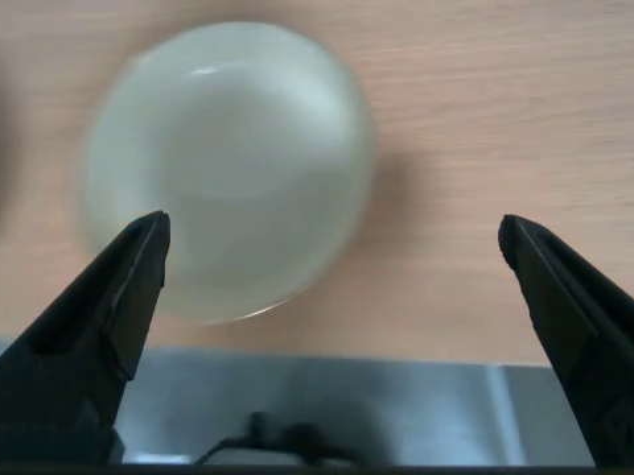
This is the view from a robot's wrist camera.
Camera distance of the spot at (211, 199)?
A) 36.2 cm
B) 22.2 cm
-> B) 22.2 cm
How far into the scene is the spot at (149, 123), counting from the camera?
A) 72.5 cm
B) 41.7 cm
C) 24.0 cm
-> C) 24.0 cm
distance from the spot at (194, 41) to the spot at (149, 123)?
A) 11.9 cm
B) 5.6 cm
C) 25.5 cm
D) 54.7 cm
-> B) 5.6 cm
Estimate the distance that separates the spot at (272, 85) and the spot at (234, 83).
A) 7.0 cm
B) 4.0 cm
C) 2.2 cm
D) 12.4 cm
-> C) 2.2 cm
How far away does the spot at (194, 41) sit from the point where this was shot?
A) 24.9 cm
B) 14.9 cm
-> A) 24.9 cm
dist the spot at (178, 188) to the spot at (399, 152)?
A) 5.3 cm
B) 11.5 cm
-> B) 11.5 cm
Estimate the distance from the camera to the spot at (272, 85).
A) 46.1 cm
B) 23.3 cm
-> B) 23.3 cm
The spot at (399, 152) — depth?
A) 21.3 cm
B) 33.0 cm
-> A) 21.3 cm
